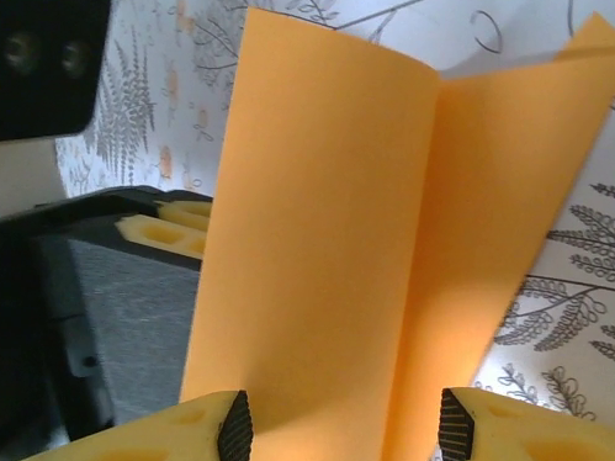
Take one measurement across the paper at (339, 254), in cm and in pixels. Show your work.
True size ≈ 6.3 cm
Endpoints: (210, 231), (517, 286)
Size in the image = √((517 - 210)² + (286 - 231)²) = 312 px
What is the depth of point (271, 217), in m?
0.088
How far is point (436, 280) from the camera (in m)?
0.111
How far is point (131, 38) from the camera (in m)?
0.295
